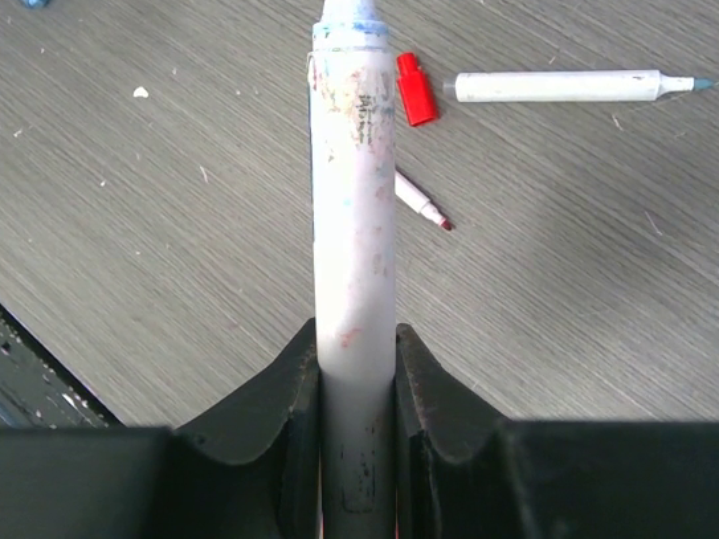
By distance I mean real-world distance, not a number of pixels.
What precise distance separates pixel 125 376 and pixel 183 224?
0.371 feet

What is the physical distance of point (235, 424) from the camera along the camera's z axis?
8.2cm

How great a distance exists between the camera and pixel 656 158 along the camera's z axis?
24.6 cm

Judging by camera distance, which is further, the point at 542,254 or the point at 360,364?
the point at 542,254

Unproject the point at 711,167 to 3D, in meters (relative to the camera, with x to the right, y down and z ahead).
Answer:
(0.150, -0.043, 0.239)

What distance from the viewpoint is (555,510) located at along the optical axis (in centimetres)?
3.6

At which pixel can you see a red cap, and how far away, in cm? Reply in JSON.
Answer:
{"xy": [416, 89], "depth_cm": 26.9}

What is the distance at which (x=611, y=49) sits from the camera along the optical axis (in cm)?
24.6

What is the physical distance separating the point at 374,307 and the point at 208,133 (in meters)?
0.257

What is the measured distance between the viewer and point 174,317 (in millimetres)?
354

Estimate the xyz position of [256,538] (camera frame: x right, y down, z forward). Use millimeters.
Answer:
(-12, 32, 68)

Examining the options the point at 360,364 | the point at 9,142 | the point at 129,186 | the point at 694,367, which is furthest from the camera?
the point at 9,142

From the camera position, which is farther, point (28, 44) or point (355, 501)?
point (28, 44)

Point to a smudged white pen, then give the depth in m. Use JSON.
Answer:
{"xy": [355, 205], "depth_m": 0.096}

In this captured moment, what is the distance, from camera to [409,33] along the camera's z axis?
27.7 cm

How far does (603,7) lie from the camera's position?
0.245 m

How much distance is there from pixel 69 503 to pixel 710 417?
0.285 meters

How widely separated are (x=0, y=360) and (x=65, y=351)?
6.5cm

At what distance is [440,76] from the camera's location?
0.275 meters

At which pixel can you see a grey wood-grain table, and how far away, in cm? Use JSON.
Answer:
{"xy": [673, 284], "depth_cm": 25.0}
